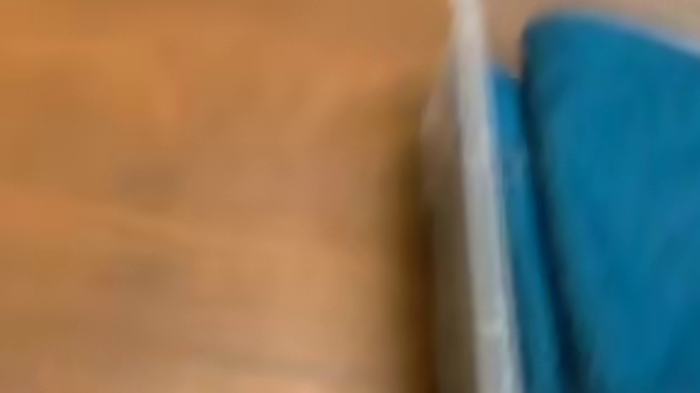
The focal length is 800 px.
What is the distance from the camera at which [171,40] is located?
520 mm

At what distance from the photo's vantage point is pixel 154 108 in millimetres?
488

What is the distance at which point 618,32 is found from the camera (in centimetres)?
43.3

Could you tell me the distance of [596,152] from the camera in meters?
0.386

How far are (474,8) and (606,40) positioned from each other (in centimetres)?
8.3

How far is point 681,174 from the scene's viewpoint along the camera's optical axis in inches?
15.31

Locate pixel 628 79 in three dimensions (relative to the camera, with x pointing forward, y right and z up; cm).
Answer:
(41.8, 14.8, 6.2)

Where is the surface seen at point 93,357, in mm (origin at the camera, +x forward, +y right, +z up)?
(396, -127, -80)

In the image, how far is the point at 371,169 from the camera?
497 mm

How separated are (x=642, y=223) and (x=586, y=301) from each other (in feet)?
0.185

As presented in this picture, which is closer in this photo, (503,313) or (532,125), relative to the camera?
(503,313)

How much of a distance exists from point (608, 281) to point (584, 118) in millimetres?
95

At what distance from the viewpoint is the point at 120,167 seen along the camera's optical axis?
0.459 m

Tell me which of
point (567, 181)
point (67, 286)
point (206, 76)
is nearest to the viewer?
point (567, 181)

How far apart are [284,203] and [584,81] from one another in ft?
0.599

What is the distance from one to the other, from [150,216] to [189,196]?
26 mm

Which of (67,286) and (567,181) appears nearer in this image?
(567,181)

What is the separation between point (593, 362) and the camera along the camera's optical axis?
12.51 inches

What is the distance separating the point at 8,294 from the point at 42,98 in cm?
12.9

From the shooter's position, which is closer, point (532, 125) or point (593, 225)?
point (593, 225)

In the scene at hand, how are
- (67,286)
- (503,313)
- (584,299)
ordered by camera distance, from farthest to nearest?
(67,286) > (584,299) > (503,313)

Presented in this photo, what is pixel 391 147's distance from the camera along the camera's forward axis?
51.0 centimetres

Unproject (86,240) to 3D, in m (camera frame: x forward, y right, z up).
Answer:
(0.429, -0.142, -0.024)
